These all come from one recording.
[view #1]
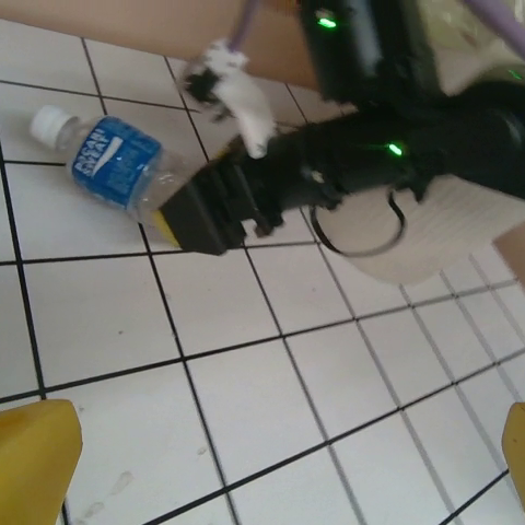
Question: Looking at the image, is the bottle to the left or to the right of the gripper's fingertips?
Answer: left

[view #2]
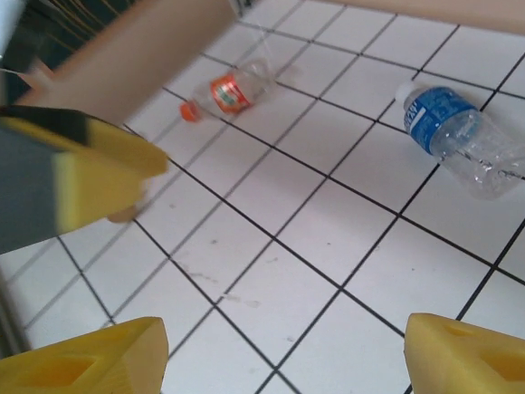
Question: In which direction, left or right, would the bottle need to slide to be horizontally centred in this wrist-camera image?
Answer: left

